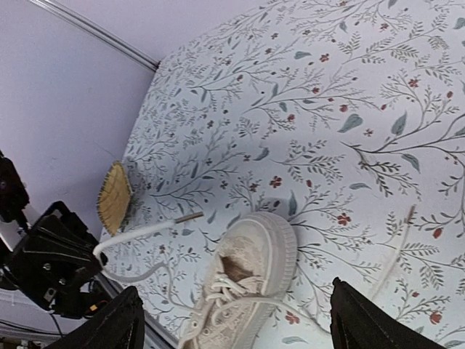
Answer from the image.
Q1. How far should I advance the hand so its fingertips are level with the shoe at column 254, row 270?
A. 22.6cm
B. 85.7cm
C. 11.6cm
D. 44.0cm
A1. C

Q2. Work out how far left or right the shoe at column 254, row 270 is from the claw.
A. 2.1cm right
B. 2.1cm left
A2. A

